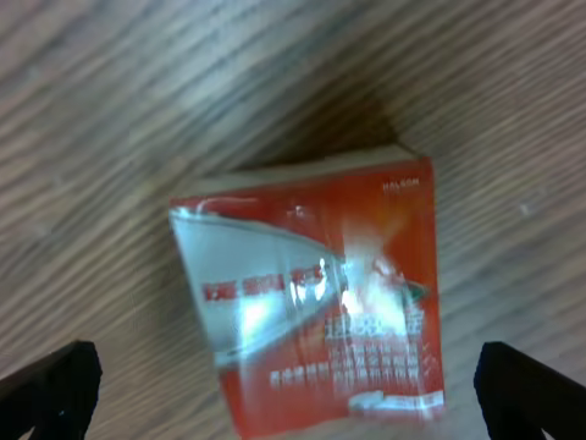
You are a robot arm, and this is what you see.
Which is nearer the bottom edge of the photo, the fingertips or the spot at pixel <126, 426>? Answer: the spot at pixel <126, 426>
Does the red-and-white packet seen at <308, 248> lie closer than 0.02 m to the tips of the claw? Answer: nope
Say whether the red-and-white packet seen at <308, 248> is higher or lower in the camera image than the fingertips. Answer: higher
